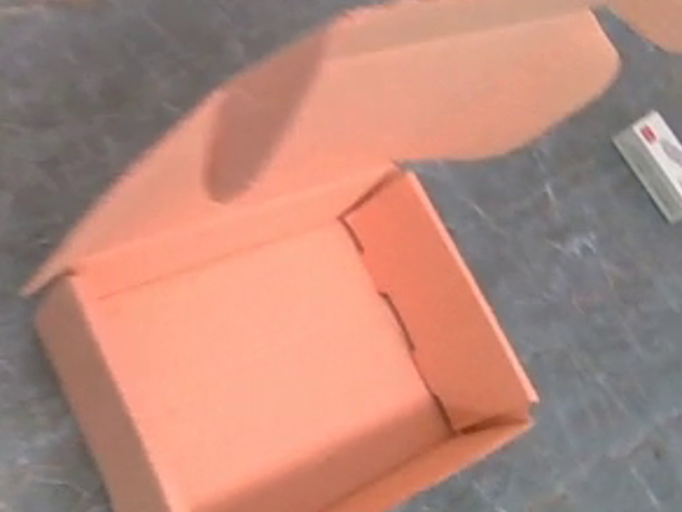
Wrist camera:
what depth is the surface at (80, 361) at
Report lengths in centimeters.
Answer:
27.6
what depth is the surface at (388, 396) at
Report lengths in centimeters.
Answer:
36.9
what depth is the surface at (414, 38) at
Report lengths in centimeters.
Answer:
19.8
what depth is the surface at (423, 400) at
Report lengths in centimeters.
Answer:
37.8
